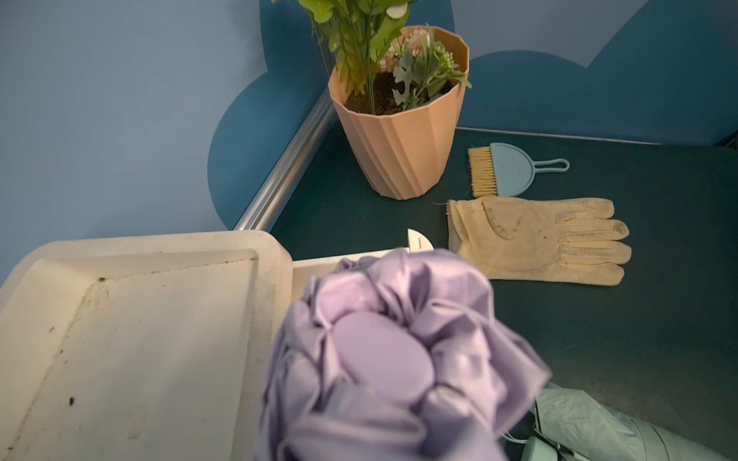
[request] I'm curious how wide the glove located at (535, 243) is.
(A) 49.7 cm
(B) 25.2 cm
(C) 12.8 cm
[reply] (C) 12.8 cm
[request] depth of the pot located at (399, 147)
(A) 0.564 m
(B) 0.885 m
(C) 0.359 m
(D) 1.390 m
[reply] (C) 0.359 m
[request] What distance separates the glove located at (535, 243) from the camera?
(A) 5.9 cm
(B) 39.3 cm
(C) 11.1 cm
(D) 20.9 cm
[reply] (B) 39.3 cm
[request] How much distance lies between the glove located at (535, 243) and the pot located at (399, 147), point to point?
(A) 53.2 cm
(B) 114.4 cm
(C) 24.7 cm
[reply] (C) 24.7 cm
